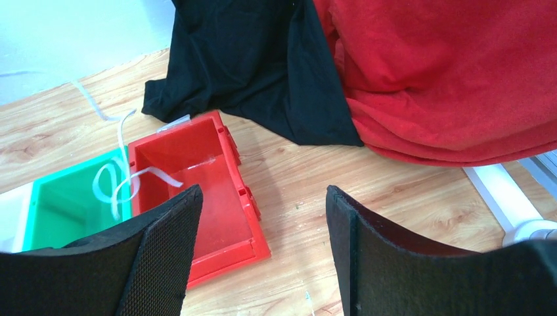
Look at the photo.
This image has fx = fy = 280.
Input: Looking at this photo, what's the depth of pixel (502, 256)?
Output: About 3.8 centimetres
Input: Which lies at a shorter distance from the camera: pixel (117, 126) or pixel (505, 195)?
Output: Pixel (505, 195)
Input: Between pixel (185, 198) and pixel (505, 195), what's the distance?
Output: About 33.1 centimetres
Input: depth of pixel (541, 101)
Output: About 18.4 centimetres
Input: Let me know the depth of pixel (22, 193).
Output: About 33.5 centimetres
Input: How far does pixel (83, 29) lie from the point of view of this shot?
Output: About 50.9 centimetres
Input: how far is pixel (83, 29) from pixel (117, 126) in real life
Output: About 19.9 centimetres
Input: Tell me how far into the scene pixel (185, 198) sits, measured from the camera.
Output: About 12.1 centimetres
